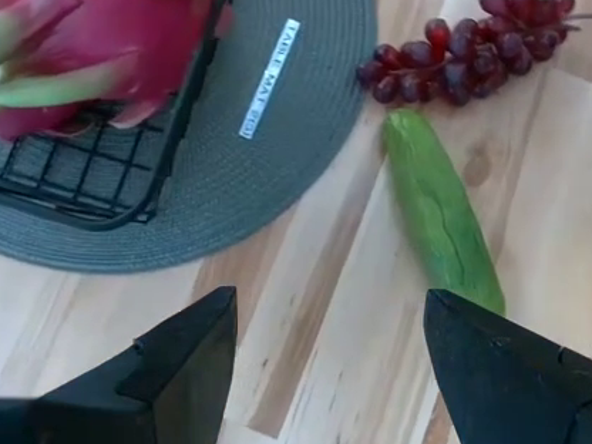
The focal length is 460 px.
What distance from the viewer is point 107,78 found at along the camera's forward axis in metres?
0.20

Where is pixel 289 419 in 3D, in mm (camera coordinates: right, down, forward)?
(-4, 124, 288)

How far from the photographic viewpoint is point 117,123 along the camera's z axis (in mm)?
244

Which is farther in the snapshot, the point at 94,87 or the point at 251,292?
the point at 251,292

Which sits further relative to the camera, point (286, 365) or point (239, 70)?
point (239, 70)

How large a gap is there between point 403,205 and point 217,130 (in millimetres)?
137

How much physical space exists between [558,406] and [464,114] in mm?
303

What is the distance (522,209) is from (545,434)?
290mm

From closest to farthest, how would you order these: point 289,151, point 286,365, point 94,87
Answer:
point 94,87, point 286,365, point 289,151

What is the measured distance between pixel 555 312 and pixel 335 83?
0.723 feet

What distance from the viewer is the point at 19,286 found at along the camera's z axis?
29.2 centimetres

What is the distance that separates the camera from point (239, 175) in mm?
314

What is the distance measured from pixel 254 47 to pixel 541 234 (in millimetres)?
242

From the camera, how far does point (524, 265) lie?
0.32 metres

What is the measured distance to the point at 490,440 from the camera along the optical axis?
0.08 metres

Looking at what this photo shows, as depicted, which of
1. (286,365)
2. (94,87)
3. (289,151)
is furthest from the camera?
(289,151)

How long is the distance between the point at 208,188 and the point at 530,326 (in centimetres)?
23.6

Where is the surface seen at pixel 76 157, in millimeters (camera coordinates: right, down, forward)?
(-148, -43, 310)

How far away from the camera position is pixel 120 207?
303mm

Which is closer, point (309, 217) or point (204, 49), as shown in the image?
point (204, 49)

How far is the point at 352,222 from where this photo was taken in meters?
0.31

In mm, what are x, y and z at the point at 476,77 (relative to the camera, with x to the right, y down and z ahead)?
(122, -97, 311)

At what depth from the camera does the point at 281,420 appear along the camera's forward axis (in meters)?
0.29
